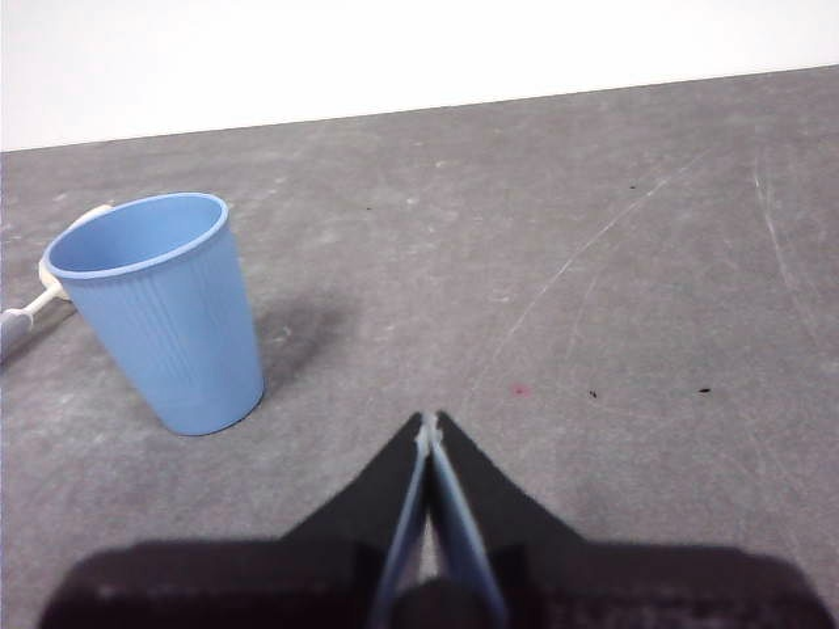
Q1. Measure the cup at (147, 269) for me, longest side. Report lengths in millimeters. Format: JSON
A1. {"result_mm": 123}

